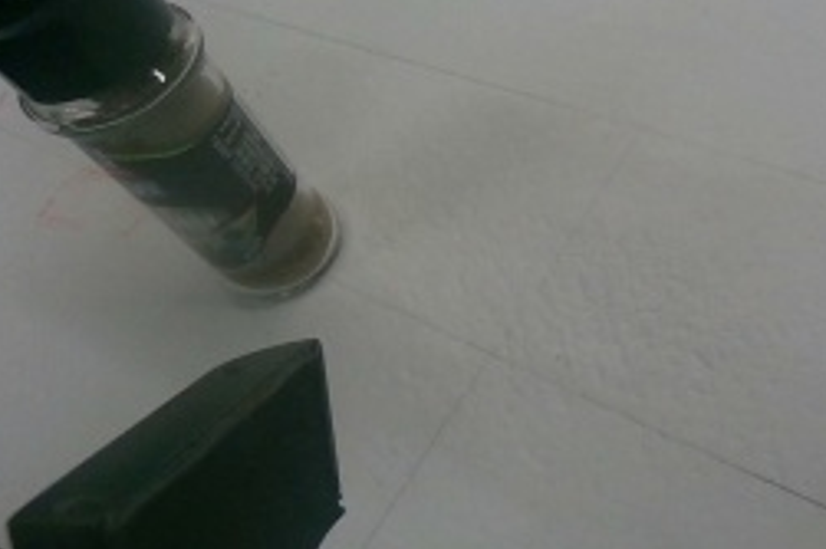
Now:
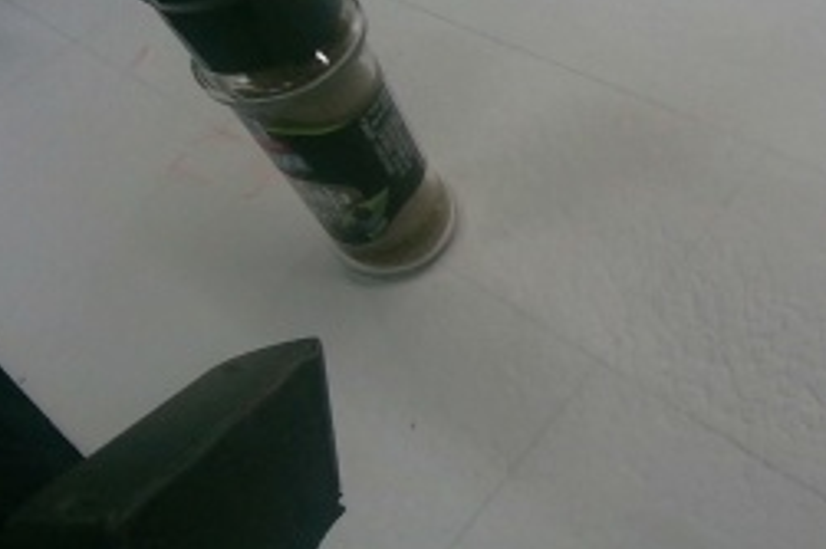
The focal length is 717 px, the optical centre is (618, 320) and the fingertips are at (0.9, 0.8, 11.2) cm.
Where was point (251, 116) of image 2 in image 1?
[91, 145]
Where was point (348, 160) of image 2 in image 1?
[206, 181]
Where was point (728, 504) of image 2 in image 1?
[627, 477]
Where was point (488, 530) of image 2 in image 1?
[393, 535]
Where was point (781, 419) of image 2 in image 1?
[672, 388]
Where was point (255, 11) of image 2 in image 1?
[72, 34]
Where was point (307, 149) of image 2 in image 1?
[159, 173]
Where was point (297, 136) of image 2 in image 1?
[146, 161]
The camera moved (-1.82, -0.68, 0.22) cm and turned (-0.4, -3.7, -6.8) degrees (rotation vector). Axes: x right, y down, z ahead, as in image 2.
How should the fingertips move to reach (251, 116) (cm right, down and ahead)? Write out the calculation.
Match in image 1: (91, 145)
Lens distortion: small
Corrected for the turn = (91, 145) rotated by (0.4, 3.7, 6.8) degrees = (181, 91)
Parallax in x = 181 − 251 = -70 px
Pixels from centre = 181 − 618 = -437 px
Depth = (focal length × move right − pixels from centre × move ahead) ÷ parallax = (717 × (-1.82) − (-437) × 0.22) ÷ (-70) = (-1304.94 − (-96.14)) ÷ (-70) = -1208.8 ÷ (-70) = 17.3 cm
Right of the camera = (x − centre x) × depth ÷ focal length = (251 − 618) × 17.3 ÷ 717 = -8.9 cm
Down from the camera = (y − centre y) × depth ÷ focal length = (116 − 320) × 17.3 ÷ 717 = -4.9 cm
Offset = (right, down, depth) − fingertips = (-8.9, -4.9, 17.3) − (0.9, 0.8, 11.2) = (-9.8, -5.7, 6.1) cm
Between the fingers? no
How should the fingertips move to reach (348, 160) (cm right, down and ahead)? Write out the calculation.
Match in image 1: (206, 181)
Lens distortion: small
Corrected for the turn = (206, 181) rotated by (0.4, 3.7, 6.8) degrees = (284, 137)
Parallax in x = 284 − 348 = -64 px
Pixels from centre = 284 − 618 = -334 px
Depth = (focal length × move right − pixels from centre × move ahead) ÷ parallax = (717 × (-1.82) − (-334) × 0.22) ÷ (-64) = (-1304.94 − (-73.48)) ÷ (-64) = -1231.46 ÷ (-64) = 19.2 cm
Right of the camera = (x − centre x) × depth ÷ focal length = (348 − 618) × 19.2 ÷ 717 = -7.2 cm
Down from the camera = (y − centre y) × depth ÷ focal length = (160 − 320) × 19.2 ÷ 717 = -4.3 cm
Offset = (right, down, depth) − fingertips = (-7.2, -4.3, 19.2) − (0.9, 0.8, 11.2) = (-8.1, -5.1, 8.0) cm
Between the fingers? no
